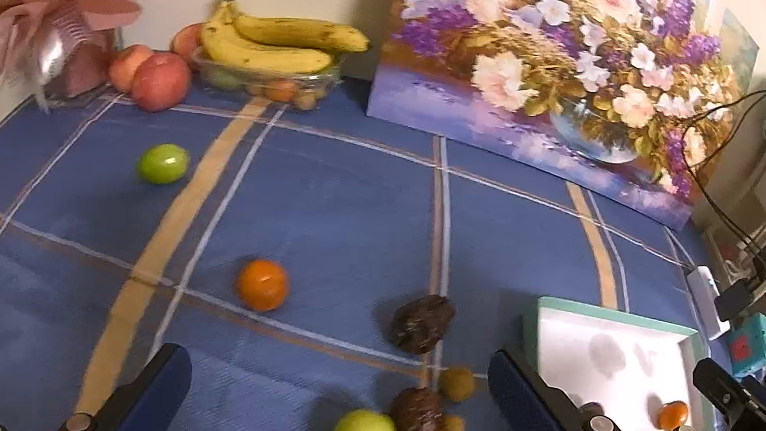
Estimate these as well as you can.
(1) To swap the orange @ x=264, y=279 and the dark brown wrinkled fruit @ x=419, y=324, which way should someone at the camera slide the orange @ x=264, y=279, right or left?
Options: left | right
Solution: right
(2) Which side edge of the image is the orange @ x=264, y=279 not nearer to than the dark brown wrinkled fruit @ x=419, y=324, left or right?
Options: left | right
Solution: right
